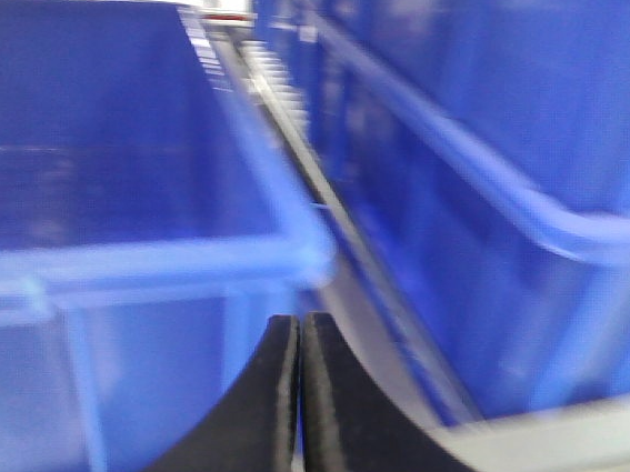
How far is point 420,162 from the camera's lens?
1.417 ft

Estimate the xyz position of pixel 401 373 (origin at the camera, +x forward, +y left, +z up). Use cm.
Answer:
(40.4, -6.2, -9.9)

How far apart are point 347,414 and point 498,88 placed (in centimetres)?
30.9

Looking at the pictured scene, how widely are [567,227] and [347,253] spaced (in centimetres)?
26.3

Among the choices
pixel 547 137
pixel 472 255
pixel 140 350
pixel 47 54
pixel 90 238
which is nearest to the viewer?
pixel 140 350

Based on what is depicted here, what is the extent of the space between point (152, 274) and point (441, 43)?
29.0cm

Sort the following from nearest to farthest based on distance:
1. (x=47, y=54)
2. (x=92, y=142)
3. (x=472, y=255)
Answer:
1. (x=472, y=255)
2. (x=47, y=54)
3. (x=92, y=142)

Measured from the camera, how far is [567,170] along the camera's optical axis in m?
0.296

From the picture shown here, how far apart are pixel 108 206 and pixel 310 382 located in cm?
49.5

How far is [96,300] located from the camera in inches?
8.34

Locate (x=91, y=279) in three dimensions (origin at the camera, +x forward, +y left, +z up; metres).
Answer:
(0.204, 0.083, -0.016)

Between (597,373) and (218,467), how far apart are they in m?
0.347

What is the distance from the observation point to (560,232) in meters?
0.285

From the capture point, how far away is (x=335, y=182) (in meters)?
0.633

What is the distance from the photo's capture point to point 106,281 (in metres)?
0.207

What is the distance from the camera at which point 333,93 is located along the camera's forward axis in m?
0.631

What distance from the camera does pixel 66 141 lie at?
2.061ft

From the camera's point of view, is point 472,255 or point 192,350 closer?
point 192,350

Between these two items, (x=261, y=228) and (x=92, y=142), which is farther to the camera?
(x=92, y=142)

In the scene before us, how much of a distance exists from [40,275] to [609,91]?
10.42 inches

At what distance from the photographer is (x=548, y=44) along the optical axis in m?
0.303

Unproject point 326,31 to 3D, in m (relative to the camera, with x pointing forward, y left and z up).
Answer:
(0.598, -0.012, 0.223)

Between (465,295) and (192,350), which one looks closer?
(192,350)
